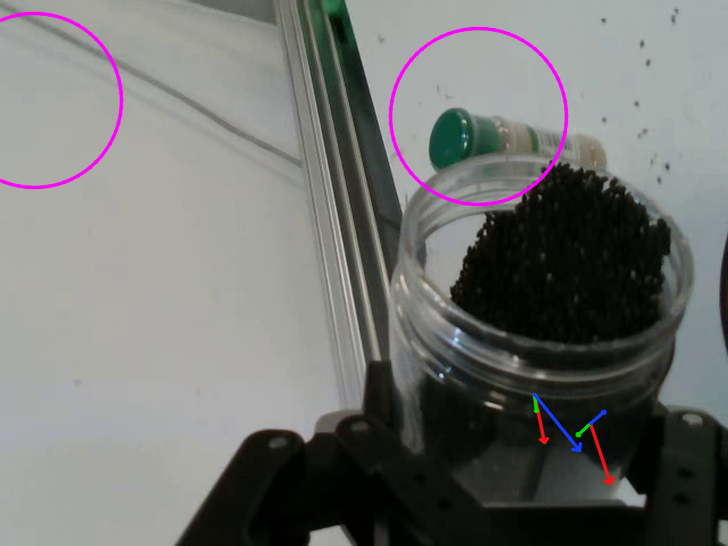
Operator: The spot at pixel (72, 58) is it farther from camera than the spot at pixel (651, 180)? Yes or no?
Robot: yes
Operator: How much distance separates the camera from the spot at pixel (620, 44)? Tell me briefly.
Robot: Around 41.0 cm.
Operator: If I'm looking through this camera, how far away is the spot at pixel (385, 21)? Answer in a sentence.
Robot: The camera is 68.3 cm from the spot at pixel (385, 21).
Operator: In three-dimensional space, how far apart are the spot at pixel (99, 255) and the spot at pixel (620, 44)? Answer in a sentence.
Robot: It comes to 52.3 cm.
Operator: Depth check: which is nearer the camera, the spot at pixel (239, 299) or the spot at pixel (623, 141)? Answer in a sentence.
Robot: That would be the spot at pixel (623, 141).
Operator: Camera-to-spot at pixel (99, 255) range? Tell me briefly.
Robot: Roughly 70.0 cm from the viewpoint.
